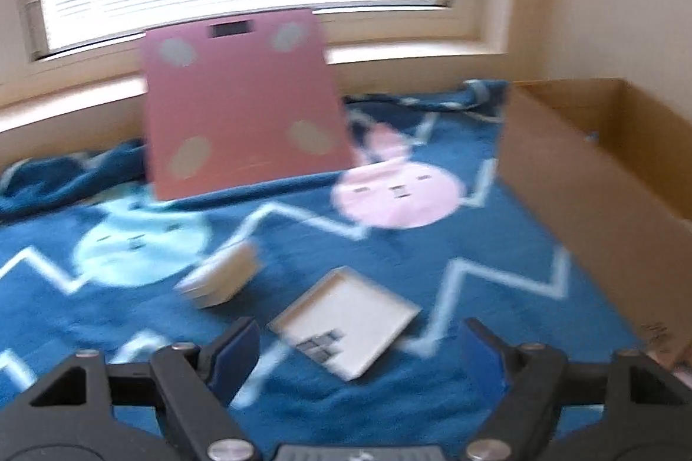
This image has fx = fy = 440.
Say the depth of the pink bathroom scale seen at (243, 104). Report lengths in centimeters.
about 53.5 cm
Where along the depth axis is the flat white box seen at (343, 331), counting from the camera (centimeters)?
about 35.4 cm
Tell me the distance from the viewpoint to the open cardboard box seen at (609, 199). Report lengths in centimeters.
about 35.9 cm
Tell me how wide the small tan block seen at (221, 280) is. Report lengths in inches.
about 1.4 in
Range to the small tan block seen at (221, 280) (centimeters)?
about 33.5 cm
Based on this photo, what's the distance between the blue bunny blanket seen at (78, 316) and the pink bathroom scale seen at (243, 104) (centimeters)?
about 32.5 cm
